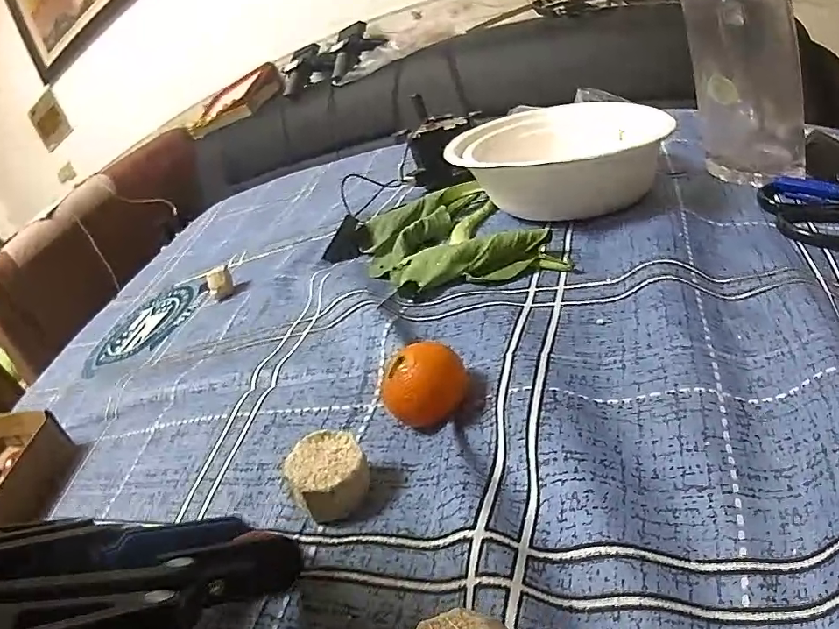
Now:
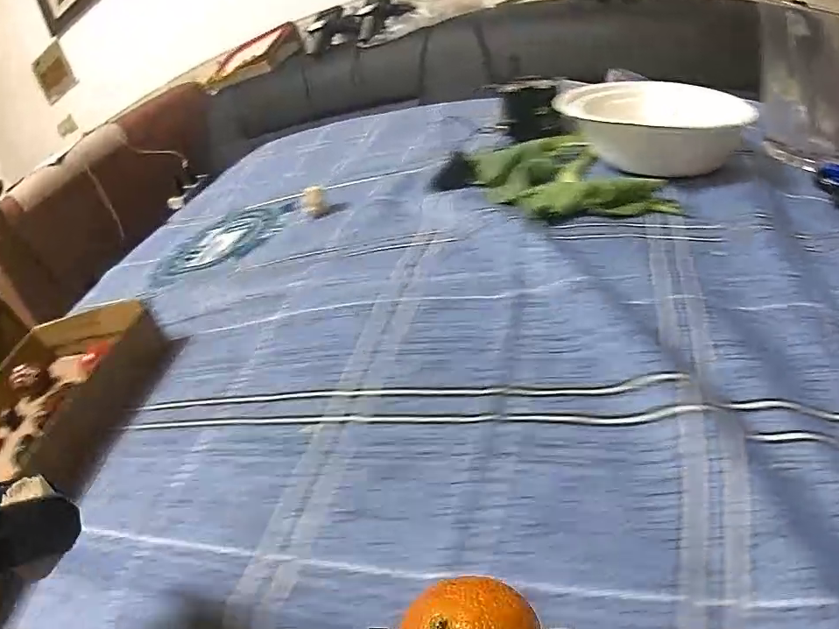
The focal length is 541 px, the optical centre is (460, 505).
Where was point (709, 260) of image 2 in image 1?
[587, 332]
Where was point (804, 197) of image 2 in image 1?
[742, 224]
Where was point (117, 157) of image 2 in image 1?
[107, 208]
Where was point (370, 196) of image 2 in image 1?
[273, 272]
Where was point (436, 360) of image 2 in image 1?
[255, 493]
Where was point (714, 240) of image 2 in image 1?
[600, 302]
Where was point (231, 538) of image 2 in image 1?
out of view
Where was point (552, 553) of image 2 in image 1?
out of view
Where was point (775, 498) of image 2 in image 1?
out of view
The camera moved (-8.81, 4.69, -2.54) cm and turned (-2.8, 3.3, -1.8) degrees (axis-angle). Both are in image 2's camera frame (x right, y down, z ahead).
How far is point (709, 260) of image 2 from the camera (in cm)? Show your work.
Same point in image 1: (587, 332)
Lens distortion: too large to triangulate
Depth ≈ 24.0 cm
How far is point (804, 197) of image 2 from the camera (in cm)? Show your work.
Same point in image 1: (742, 224)
Lens distortion: too large to triangulate
Depth ≈ 27.1 cm
